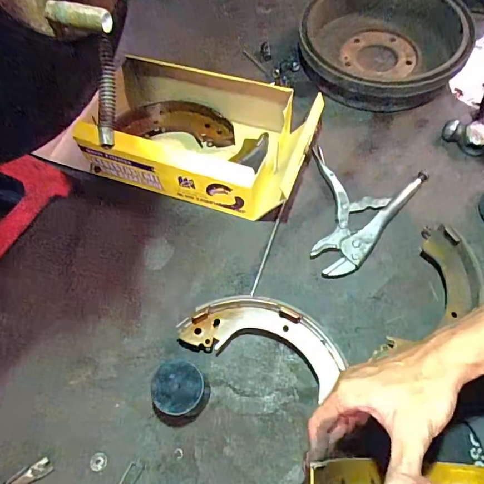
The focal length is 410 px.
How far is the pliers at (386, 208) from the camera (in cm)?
60.3
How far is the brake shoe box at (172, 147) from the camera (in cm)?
64.0
